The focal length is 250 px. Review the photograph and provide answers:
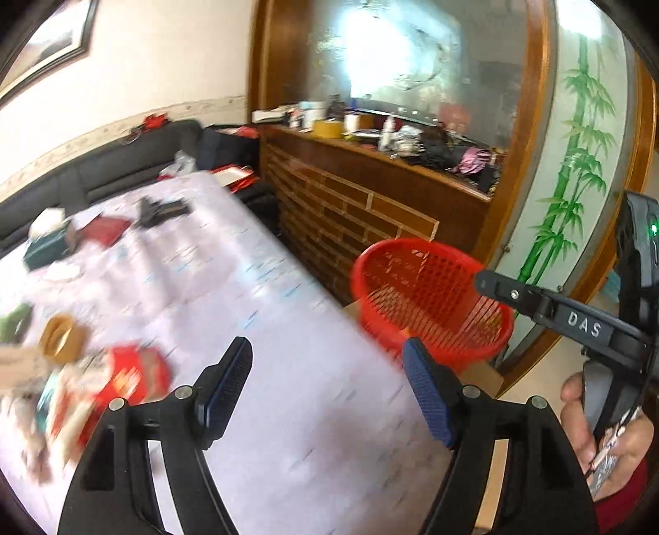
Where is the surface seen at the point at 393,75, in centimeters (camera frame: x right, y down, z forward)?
(21.1, -63.9, 61.2)

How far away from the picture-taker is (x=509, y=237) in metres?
0.53

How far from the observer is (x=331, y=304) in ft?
0.98

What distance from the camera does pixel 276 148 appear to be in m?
1.02

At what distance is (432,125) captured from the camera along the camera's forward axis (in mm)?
597

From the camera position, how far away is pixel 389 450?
0.17 metres

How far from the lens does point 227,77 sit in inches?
48.62

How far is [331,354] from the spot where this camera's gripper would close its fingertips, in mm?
118

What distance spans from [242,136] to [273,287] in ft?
3.81

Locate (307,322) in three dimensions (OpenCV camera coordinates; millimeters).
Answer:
(-23, 52, 269)

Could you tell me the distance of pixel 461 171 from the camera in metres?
0.50

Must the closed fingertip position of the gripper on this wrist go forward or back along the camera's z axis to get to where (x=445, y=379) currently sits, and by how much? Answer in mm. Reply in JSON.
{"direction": "back", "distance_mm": 55}

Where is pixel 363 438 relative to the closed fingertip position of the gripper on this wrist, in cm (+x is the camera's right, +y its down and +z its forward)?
(2.9, 10.1, 4.4)

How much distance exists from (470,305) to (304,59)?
4.139ft

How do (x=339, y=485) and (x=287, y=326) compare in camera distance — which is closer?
(x=339, y=485)

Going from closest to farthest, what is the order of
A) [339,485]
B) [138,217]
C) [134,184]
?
1. [339,485]
2. [138,217]
3. [134,184]

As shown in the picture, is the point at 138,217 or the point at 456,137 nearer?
the point at 138,217

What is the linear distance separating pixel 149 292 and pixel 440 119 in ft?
2.56

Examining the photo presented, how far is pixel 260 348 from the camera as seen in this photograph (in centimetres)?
23.8

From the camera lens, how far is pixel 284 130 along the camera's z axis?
2.841 ft

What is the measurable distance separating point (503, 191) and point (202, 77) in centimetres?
178.8

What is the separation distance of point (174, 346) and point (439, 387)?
25.4 cm

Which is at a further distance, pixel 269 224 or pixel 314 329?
pixel 269 224

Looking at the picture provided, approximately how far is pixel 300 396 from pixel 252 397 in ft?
0.14

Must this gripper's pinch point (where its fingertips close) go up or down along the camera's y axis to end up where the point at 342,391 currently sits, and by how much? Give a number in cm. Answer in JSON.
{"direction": "down", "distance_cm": 7.0}

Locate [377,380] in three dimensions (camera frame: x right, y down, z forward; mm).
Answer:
(47, 100, 219)

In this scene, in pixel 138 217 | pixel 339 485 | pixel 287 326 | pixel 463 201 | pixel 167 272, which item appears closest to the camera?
pixel 339 485
